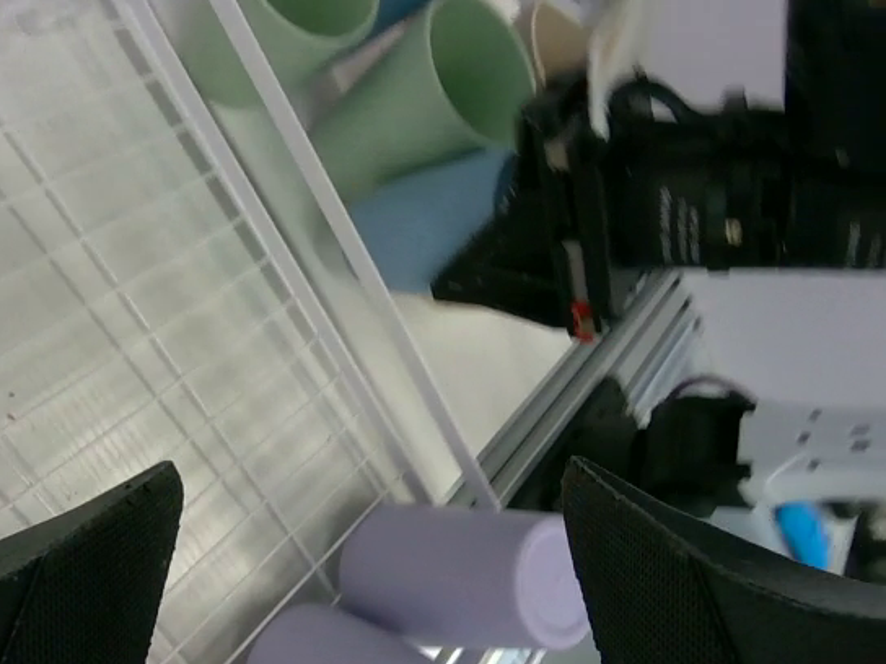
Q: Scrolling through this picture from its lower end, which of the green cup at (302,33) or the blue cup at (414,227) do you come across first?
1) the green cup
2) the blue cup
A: 2
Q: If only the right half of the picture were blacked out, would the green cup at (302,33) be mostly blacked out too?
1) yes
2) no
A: 2
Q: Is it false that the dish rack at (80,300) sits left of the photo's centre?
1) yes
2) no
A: 2
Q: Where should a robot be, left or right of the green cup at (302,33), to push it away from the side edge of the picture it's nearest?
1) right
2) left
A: 2
